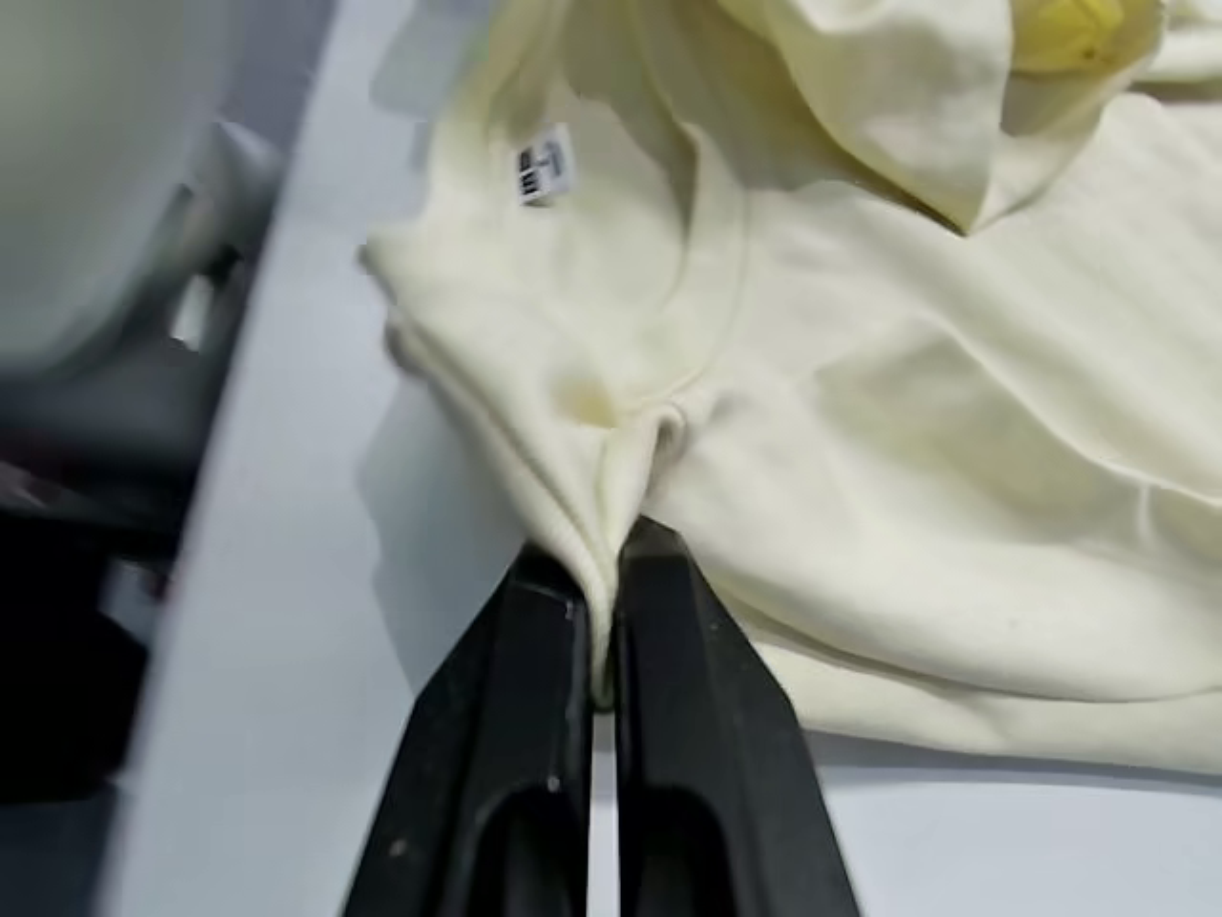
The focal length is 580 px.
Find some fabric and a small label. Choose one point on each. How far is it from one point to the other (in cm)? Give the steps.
Fabric: at (863, 314), depth ~ 14.2 cm
Small label: at (545, 163), depth ~ 14.7 cm
Gap in the image plane ~ 8.8 cm
Depth gap = 14.7 - 14.2 = 0.5 cm
Straight-line distance = sqrt(gap in the image plane**2 + depth gap**2) = sqrt(8.8**2 + 0.5**2) = 8.8 cm
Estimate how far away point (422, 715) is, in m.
0.062
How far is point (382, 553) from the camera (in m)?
0.122
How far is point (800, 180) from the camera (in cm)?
15.3
